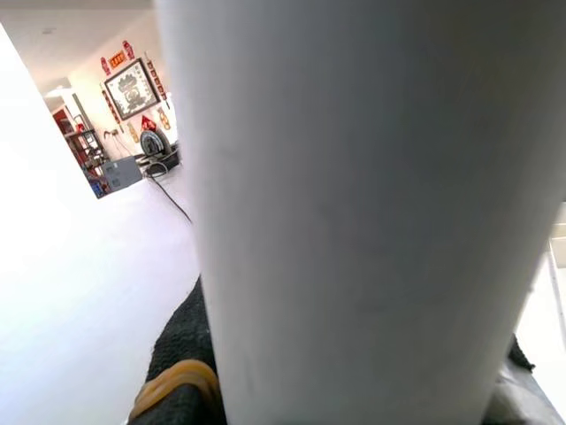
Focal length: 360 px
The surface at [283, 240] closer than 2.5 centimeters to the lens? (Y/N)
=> N
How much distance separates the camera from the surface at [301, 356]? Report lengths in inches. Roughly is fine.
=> 2 inches
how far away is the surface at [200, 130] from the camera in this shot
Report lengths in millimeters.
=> 51 millimeters
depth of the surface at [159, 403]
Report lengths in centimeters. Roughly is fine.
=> 6 centimeters
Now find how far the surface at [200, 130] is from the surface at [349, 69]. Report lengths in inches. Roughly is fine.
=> 1 inch
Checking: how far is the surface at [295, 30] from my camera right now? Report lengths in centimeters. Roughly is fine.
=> 4 centimeters
